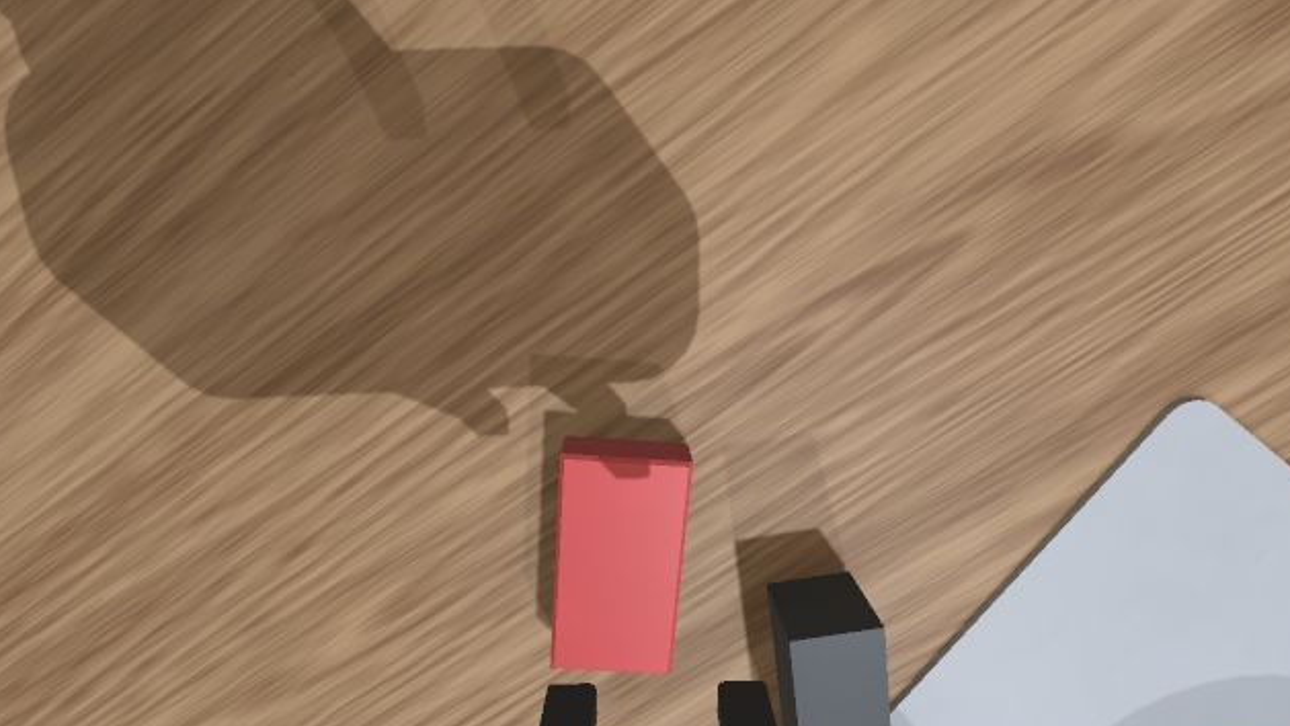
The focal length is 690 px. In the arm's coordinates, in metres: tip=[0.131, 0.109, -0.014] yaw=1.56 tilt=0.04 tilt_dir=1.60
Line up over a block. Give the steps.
Block: at (618, 554)
Going straight down, the gripper lands at: (647, 555)
Error right in the picture ~ -0.009 m
Error up in the picture ~ 0.001 m
Picture right, in the arm's axes = (cos(yaw), sin(yaw)) = (cos(1.56), sin(1.56)) = (0.011, 1.000)
Picture up, in the arm's axes = (-sin(yaw), cos(yaw)) = (-1.000, 0.011)
Move = error right * picture right + error up * picture up = -0.009 * (0.011, 1.000) + 0.001 * (-1.000, 0.011) = (-0.001, -0.009) m
New position = tip + move = (0.131, 0.109) + (-0.001, -0.009) = (0.130, 0.100) m
Distance to move = sqrt((-0.001)**2 + (-0.009)**2) = 0.009 m
Lined up before moving (within 0.02 m)? 0.009 < 0.02, so yes
